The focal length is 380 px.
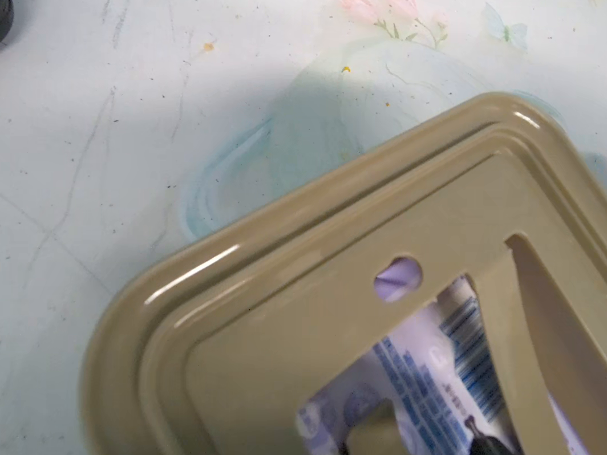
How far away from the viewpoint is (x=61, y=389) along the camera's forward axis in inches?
5.49

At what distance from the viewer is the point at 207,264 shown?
0.271 ft

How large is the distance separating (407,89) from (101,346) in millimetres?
218

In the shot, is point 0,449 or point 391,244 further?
point 0,449

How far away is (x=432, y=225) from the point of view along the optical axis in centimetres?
9.7

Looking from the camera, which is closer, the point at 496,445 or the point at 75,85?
the point at 496,445

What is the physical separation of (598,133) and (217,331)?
0.331 m

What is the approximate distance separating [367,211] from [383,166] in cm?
1.3

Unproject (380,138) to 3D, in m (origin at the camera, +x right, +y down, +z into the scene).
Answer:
(0.045, -0.047, 0.218)

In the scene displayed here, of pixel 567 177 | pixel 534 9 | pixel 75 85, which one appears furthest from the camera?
pixel 534 9

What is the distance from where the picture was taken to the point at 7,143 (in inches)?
6.35

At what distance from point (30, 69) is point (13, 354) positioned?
11.2 cm

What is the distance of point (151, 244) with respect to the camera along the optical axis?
16.3 centimetres

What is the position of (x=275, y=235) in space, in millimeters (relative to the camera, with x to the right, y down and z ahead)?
(-6, 2, 88)

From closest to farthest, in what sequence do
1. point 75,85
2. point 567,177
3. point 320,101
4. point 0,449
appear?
point 567,177
point 0,449
point 75,85
point 320,101

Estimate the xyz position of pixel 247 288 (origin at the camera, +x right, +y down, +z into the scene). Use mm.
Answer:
(-12, 12, 83)

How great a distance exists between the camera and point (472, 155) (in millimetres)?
106

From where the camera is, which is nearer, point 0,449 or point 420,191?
point 420,191

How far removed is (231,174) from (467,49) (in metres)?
0.198

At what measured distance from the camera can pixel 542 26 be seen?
30.8cm

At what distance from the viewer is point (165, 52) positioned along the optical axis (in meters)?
0.196

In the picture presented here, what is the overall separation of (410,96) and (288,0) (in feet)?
0.300

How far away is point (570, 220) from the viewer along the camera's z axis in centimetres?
10.2
